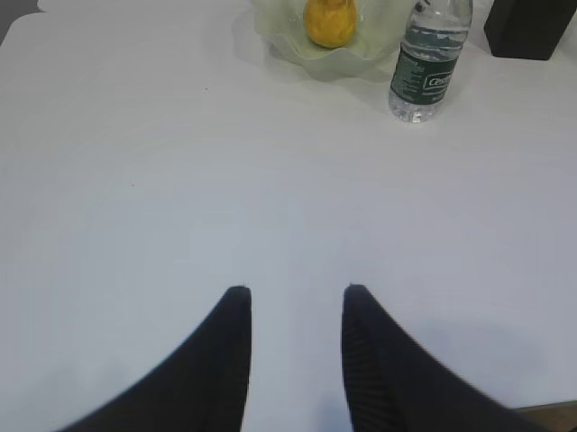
Prompt: From the camera's point of view, which is nearer: the spot at x=87, y=280 or the bottle near x=430, y=63?
Response: spot at x=87, y=280

Prompt: Between the spot at x=139, y=400 and the spot at x=325, y=295, how much farther out is the latter, in cm? Digits only.
Response: 29.3

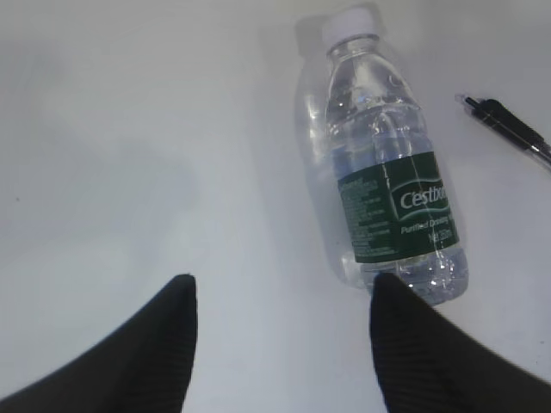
Prompt: From the camera's point of view, which is nearer: the spot at x=139, y=99 or the spot at x=377, y=296?
Response: spot at x=377, y=296

